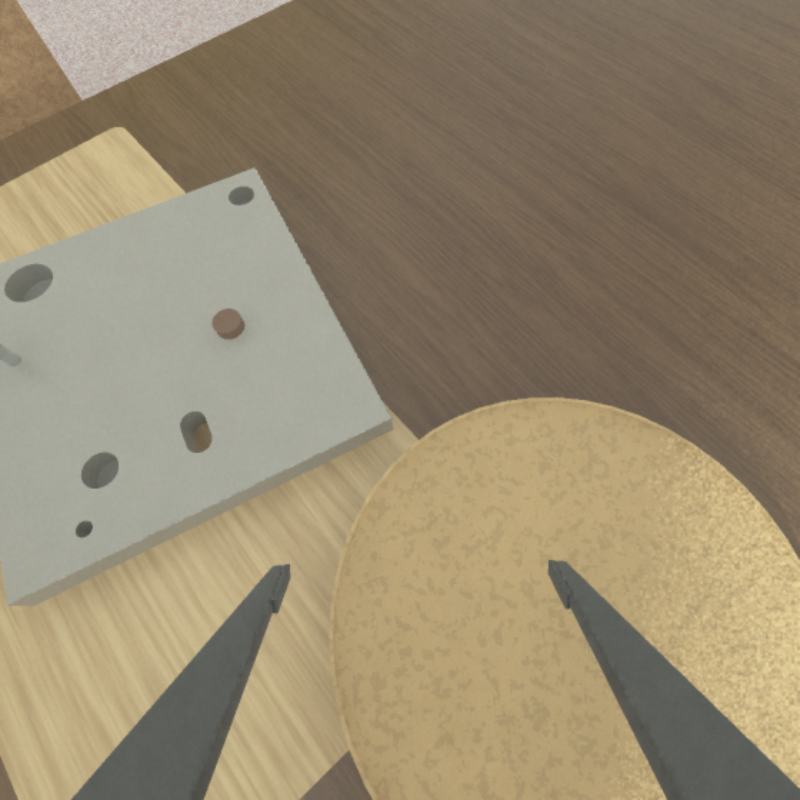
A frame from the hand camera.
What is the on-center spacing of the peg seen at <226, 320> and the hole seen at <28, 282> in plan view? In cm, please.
approximately 13 centimetres

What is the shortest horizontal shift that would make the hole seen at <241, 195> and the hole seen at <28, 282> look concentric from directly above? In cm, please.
approximately 13 centimetres

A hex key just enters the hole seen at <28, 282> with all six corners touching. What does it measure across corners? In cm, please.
approximately 3 centimetres

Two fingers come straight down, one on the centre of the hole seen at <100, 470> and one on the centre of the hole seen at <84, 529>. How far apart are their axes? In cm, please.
approximately 3 centimetres

